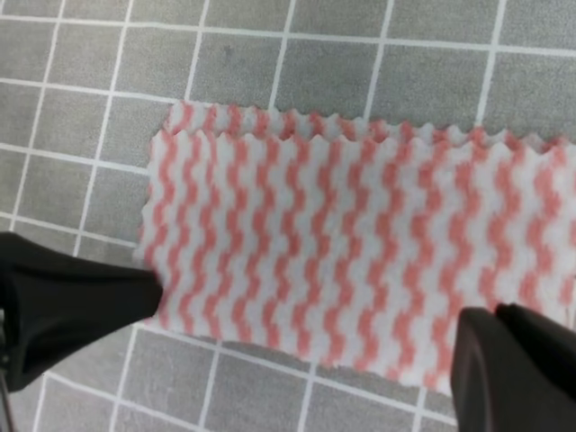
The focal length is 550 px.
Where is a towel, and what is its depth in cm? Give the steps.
Position in the image: (359, 244)
Edge pixels: (348, 366), (369, 123)
Apparent span = √((369 − 348)² + (366 − 123)²) = 244 px
Real span ≈ 10.9 cm
Distance = focal length × real span ÷ apparent span = 550 × 10.9 ÷ 244 = 24.6 cm
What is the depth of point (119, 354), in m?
0.282
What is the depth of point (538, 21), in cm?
22.9
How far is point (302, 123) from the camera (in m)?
0.260
